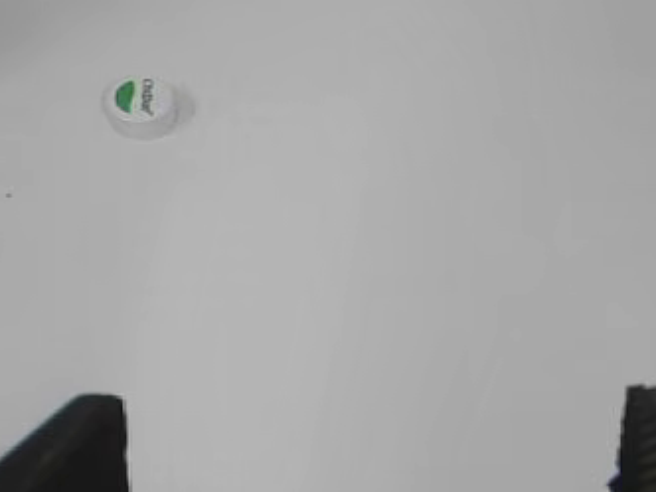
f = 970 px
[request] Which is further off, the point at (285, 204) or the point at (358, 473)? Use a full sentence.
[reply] Between the point at (285, 204) and the point at (358, 473), the greater distance from the camera belongs to the point at (285, 204).
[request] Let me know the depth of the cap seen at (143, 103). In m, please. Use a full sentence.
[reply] As far as I can tell, the cap seen at (143, 103) is 0.470 m from the camera.
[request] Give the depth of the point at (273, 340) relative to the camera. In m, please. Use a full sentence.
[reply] Relative to the camera, the point at (273, 340) sits at a depth of 0.409 m.
